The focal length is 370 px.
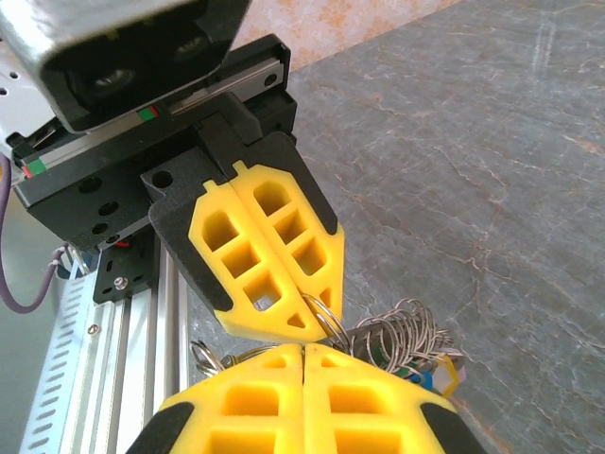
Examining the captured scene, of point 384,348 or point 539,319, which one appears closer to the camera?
point 384,348

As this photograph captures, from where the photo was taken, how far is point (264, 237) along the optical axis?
0.383ft

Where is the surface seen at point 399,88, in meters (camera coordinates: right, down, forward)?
(0.121, -0.176, 0.480)

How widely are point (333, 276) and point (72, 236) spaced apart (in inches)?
3.42

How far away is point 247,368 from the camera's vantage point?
76 mm

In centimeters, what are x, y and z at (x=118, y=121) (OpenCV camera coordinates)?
(-5.8, -3.1, 11.3)

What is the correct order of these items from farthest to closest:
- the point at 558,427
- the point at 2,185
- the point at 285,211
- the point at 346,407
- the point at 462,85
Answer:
the point at 462,85, the point at 2,185, the point at 558,427, the point at 285,211, the point at 346,407

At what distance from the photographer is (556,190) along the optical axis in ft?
1.014

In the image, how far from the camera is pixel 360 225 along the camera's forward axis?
34.7cm

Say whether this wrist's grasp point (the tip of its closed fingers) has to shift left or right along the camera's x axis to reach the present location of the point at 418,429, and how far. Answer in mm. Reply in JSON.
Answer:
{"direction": "right", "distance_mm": 17}

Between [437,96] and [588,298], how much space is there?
0.939 feet

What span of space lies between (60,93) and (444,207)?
0.313 metres

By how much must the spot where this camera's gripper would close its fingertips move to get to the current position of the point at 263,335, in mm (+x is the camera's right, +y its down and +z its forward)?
(-14, 0, 23)

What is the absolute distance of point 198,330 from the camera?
324 mm

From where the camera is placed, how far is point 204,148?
117 millimetres

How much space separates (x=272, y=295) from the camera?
127 mm

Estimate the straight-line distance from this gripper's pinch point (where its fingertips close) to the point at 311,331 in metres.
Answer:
0.026

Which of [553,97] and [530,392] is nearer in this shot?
[530,392]

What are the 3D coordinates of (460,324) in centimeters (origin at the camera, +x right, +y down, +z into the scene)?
(11.0, 7.2, 26.1)

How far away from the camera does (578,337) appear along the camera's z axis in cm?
23.4

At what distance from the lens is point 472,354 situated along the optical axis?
246 mm

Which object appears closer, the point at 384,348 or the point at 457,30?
the point at 384,348

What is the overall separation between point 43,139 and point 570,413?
11.30 inches

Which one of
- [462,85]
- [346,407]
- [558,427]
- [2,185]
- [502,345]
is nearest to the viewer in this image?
[346,407]

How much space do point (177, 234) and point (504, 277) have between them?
0.824 feet

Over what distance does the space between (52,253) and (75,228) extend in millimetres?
439

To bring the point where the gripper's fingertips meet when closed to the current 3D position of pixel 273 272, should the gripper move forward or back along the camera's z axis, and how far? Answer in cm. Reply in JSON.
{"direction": "forward", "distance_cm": 2.3}
